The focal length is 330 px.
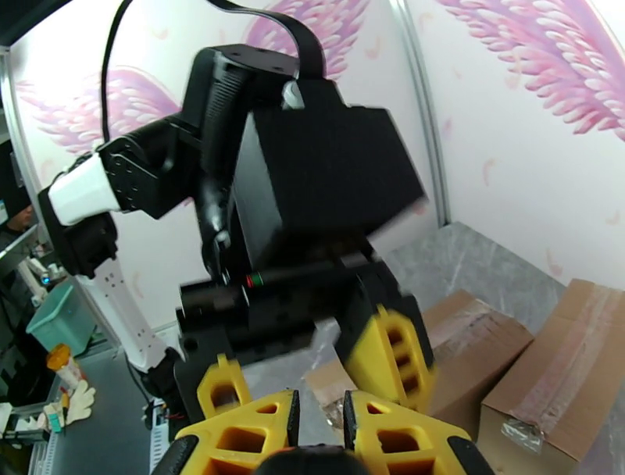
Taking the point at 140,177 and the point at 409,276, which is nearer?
the point at 140,177

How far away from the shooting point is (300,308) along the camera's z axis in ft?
0.503

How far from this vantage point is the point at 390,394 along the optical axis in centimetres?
12.9

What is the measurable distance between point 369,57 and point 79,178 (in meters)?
0.714

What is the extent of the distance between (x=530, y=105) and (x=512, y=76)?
6.7 centimetres

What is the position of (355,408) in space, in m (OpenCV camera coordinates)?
(0.009, 0.044, 0.076)

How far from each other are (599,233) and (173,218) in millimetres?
894

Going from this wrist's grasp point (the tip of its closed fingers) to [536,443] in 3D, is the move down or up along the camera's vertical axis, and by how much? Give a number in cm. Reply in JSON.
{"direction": "down", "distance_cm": 13.0}

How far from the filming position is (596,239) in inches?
16.50

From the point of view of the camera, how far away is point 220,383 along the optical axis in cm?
11.1

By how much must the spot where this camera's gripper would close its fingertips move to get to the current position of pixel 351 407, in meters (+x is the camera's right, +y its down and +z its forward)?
(0.006, -0.005, -0.012)

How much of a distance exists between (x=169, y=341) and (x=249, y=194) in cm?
81.8

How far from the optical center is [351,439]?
0.073 meters

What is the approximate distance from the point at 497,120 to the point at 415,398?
644mm

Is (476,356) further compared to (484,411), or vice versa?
(476,356)

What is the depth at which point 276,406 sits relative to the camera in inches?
3.04

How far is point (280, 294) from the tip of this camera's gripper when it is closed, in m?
0.056

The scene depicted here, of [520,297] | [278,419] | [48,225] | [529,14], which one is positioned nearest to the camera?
[278,419]

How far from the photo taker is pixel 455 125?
2.392ft

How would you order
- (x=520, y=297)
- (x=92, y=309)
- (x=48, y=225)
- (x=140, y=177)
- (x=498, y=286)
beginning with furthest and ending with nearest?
1. (x=92, y=309)
2. (x=498, y=286)
3. (x=520, y=297)
4. (x=48, y=225)
5. (x=140, y=177)

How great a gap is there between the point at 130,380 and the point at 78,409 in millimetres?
190

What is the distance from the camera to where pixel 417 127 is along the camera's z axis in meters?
0.815

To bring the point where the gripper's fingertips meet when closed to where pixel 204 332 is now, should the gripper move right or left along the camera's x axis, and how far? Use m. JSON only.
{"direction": "left", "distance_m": 0.049}

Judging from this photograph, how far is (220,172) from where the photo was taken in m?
0.169

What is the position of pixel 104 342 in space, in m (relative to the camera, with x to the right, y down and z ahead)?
(-0.652, 0.316, 0.789)

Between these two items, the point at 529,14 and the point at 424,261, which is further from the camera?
the point at 424,261

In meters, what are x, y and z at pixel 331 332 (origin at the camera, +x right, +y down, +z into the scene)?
(0.022, 0.188, 0.639)
